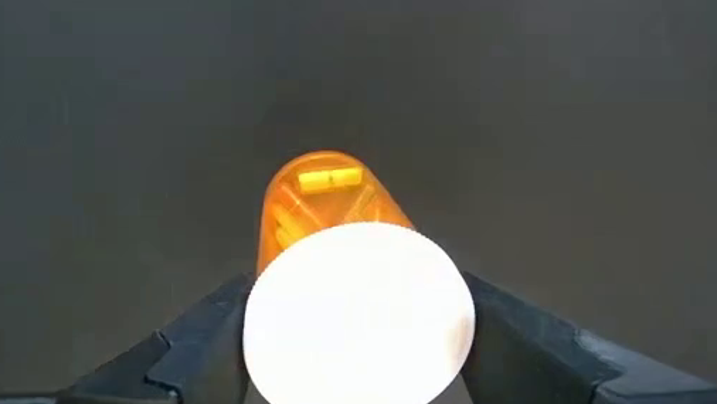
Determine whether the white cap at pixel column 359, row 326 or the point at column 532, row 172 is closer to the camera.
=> The white cap at pixel column 359, row 326
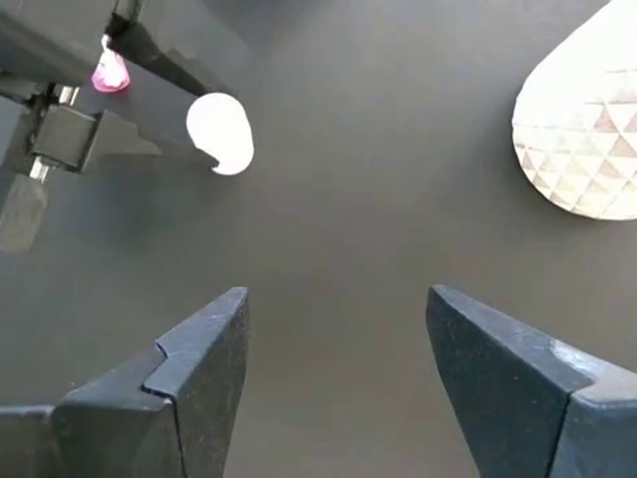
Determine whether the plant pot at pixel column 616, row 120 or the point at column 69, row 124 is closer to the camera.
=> The point at column 69, row 124
